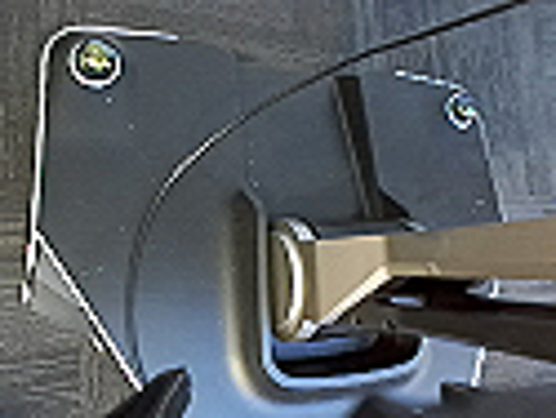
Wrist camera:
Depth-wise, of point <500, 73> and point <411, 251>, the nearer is point <411, 251>.
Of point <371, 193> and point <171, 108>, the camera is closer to point <171, 108>.
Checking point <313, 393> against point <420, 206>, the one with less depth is point <313, 393>.
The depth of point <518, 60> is 123.7 cm.
